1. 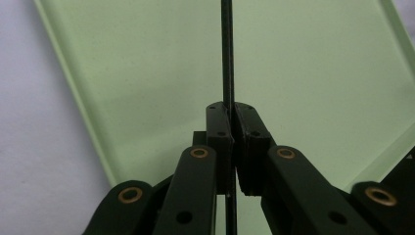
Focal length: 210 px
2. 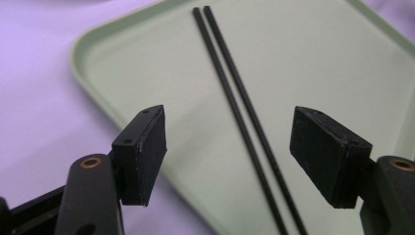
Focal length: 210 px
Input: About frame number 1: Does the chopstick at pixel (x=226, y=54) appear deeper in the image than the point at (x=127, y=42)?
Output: No
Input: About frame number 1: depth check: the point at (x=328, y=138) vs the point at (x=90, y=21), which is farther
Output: The point at (x=328, y=138)
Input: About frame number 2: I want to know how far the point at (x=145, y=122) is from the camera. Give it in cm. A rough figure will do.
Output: 9 cm
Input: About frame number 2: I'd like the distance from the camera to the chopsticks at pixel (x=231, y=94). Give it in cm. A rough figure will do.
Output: 18 cm
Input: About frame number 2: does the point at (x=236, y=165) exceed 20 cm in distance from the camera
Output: No
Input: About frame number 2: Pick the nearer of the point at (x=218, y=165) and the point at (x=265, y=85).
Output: The point at (x=218, y=165)
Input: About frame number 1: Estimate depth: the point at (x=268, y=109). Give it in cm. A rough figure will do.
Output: 17 cm
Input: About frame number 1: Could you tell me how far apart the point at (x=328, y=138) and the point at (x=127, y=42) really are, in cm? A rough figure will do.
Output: 18 cm
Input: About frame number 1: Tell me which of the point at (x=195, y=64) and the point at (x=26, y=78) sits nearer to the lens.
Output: The point at (x=26, y=78)
